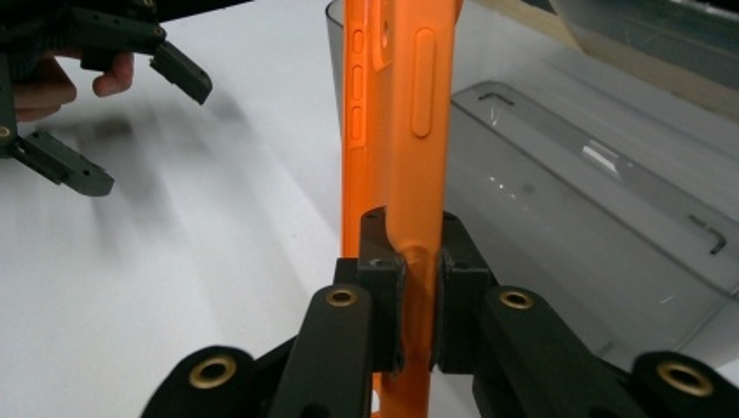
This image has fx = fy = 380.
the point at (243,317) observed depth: 19.7 cm
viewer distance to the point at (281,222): 23.7 cm
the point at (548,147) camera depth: 27.3 cm
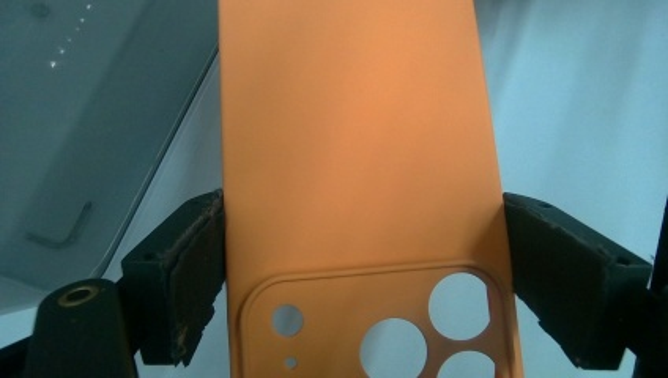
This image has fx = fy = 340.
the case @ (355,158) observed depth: 8.5 cm
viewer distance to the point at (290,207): 8.3 cm
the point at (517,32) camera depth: 17.7 cm
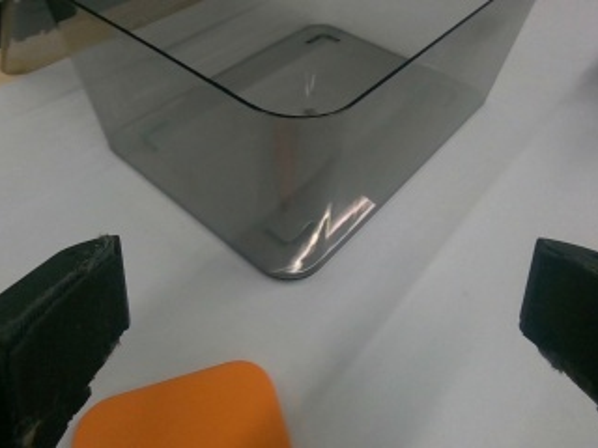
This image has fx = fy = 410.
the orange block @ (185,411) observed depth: 15.0 cm
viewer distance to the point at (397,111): 15.9 cm
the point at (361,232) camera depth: 21.7 cm
